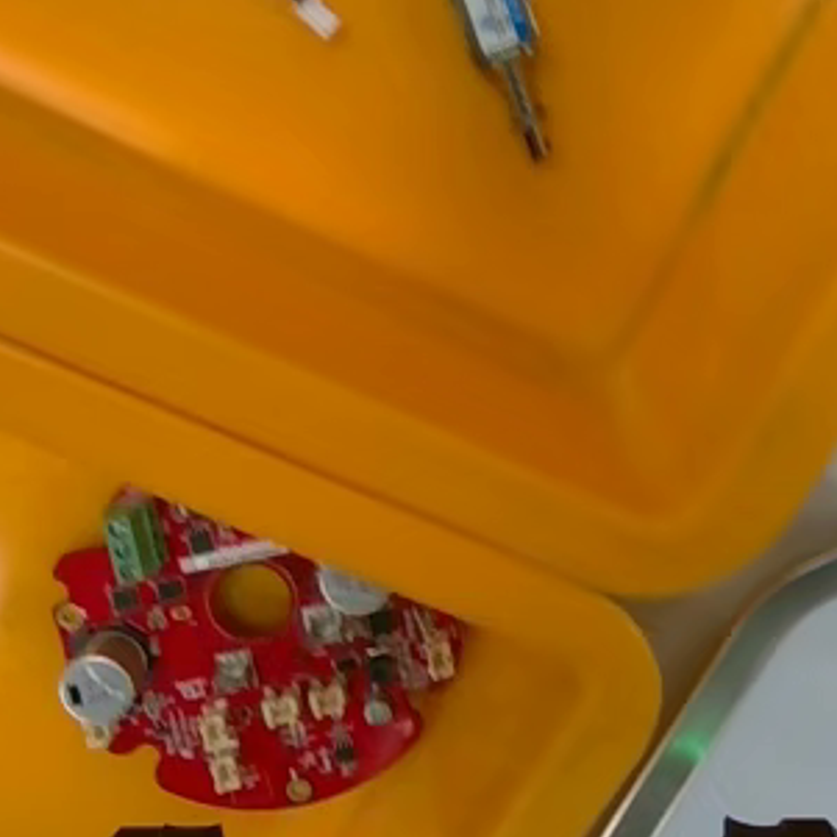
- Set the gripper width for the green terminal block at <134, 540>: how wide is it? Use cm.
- 1.2 centimeters
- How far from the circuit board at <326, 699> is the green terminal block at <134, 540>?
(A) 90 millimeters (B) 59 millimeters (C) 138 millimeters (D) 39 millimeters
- B
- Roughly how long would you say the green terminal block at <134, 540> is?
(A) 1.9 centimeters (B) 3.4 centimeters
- A
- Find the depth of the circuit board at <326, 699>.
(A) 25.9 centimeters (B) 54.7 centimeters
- A
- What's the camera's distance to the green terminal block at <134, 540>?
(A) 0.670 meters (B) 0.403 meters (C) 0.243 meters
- C
